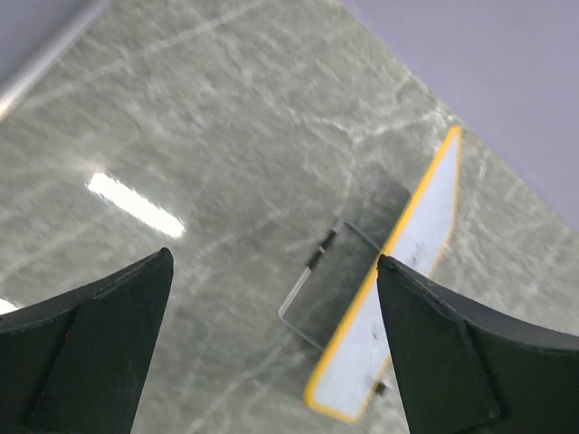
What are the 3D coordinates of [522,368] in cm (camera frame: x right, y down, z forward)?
(3.8, 2.4, 5.7)

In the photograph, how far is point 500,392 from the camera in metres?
0.063

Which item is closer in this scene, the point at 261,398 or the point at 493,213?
the point at 261,398

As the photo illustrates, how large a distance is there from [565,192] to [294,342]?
20.82 inches

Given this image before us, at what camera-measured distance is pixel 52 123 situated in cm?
34.6

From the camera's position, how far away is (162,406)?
0.362 meters

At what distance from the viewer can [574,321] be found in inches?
25.13

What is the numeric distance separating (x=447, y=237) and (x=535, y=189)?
255 millimetres

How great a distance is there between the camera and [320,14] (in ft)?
1.572

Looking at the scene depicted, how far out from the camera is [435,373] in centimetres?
9.0

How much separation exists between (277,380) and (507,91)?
49.3 centimetres

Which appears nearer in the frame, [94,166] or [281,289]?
[94,166]

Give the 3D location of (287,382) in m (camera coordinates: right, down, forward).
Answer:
(-0.001, 0.192, 0.417)

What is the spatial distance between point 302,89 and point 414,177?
0.679ft

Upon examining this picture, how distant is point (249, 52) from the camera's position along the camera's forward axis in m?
0.434

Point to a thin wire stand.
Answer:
[312,288]

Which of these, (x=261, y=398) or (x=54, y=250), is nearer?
(x=54, y=250)

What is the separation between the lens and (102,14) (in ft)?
1.229
